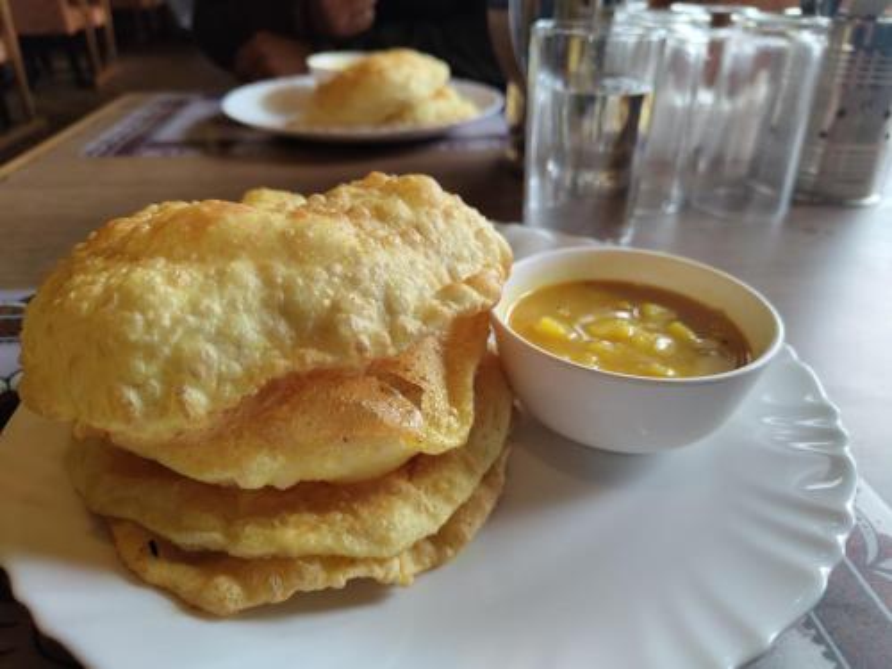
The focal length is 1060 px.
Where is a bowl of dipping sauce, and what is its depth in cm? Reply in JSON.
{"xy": [632, 345], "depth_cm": 41.3}
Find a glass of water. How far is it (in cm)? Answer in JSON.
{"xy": [587, 125], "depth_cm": 57.4}
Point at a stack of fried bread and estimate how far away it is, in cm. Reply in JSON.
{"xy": [280, 388], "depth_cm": 35.4}
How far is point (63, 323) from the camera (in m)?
0.342
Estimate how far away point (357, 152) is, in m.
0.693
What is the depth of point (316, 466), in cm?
35.2
